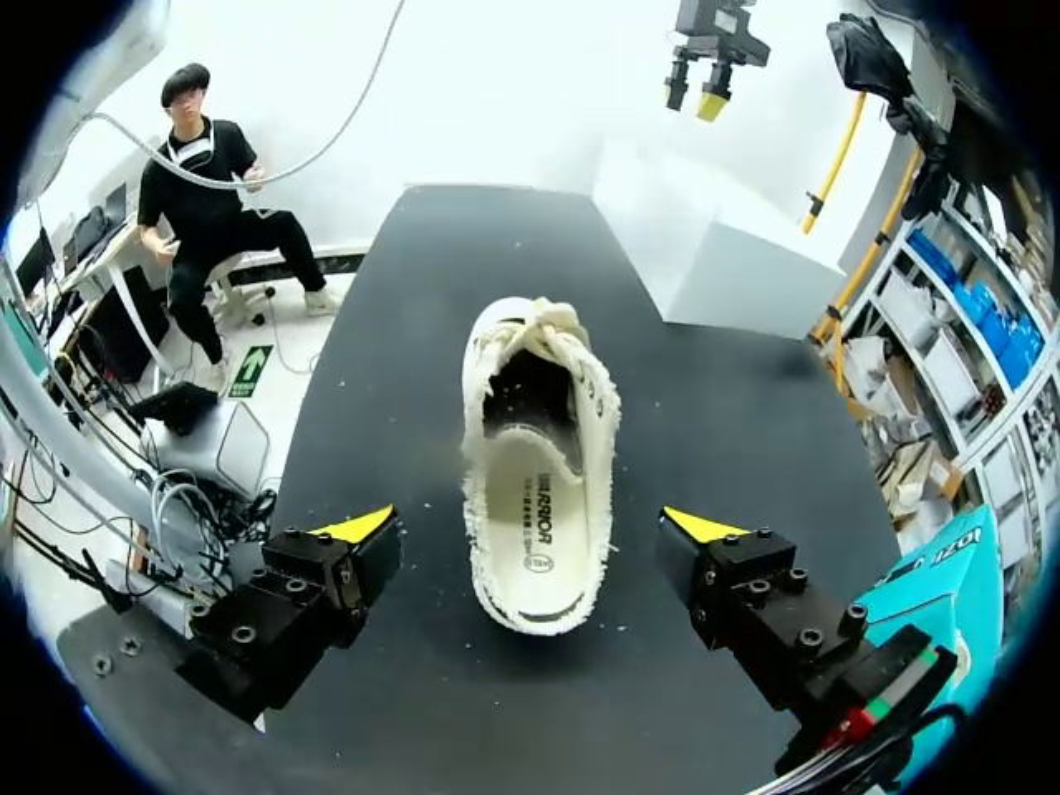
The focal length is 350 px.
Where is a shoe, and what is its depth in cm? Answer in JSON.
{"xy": [542, 409], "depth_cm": 21.6}
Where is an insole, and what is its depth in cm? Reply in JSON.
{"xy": [539, 530], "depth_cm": 19.7}
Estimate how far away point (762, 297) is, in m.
0.367
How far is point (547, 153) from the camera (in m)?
1.190
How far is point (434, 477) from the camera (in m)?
0.239
